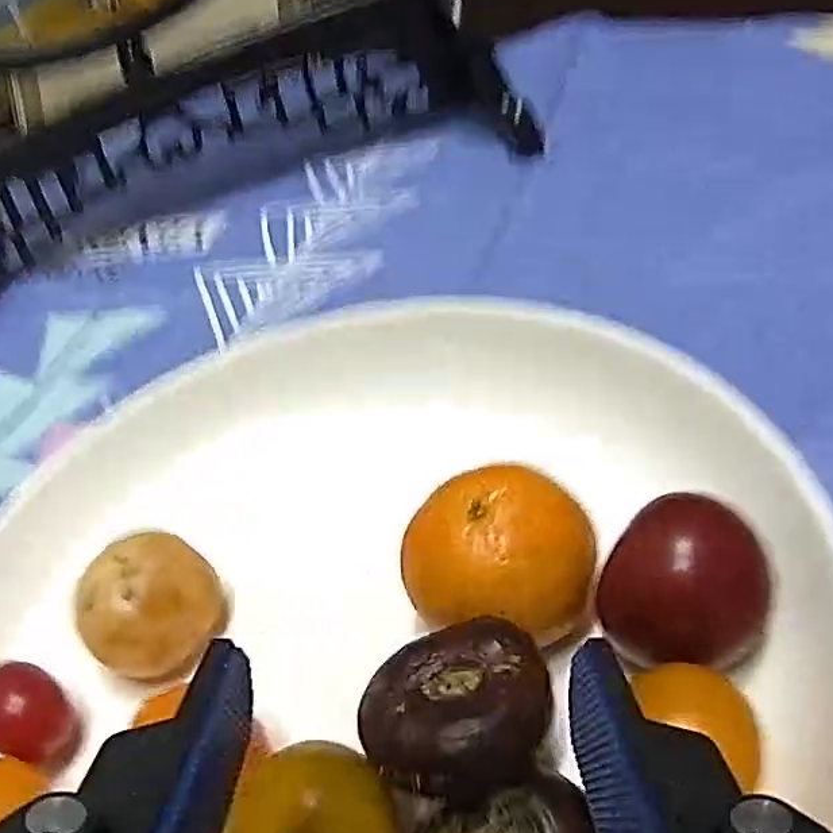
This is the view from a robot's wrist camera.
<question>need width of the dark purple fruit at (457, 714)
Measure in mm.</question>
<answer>40mm</answer>
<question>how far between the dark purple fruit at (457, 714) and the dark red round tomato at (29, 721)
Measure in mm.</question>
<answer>122mm</answer>
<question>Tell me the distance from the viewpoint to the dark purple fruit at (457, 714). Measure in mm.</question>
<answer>156mm</answer>
